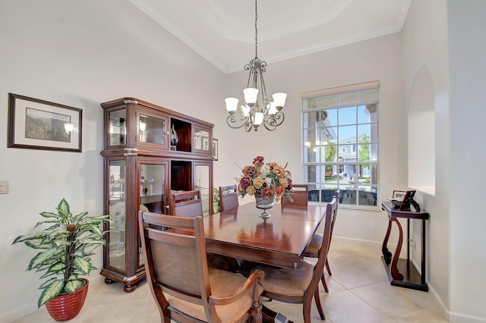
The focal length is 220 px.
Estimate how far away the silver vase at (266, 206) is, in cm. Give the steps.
Edges: (263, 197), (263, 219)
Physical size ≈ 21.3 cm
Size in the image = 219 - 197 = 22 px
Depth = focal length · physical size / size in the image = 220 · 21.3 / 22 = 213.0 cm
